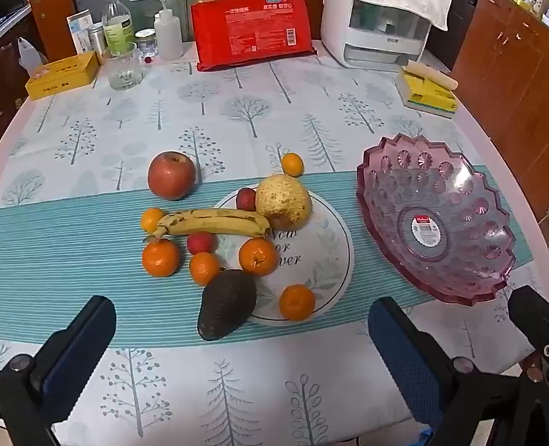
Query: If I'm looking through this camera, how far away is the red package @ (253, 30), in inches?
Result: 22
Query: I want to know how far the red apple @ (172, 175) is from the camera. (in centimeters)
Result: 37
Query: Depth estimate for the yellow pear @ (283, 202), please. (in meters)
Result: 0.34
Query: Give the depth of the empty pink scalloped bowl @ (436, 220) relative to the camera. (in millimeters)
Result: 430
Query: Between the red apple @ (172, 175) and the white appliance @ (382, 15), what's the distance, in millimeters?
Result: 595
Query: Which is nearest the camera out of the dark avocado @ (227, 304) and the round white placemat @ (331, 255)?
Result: dark avocado
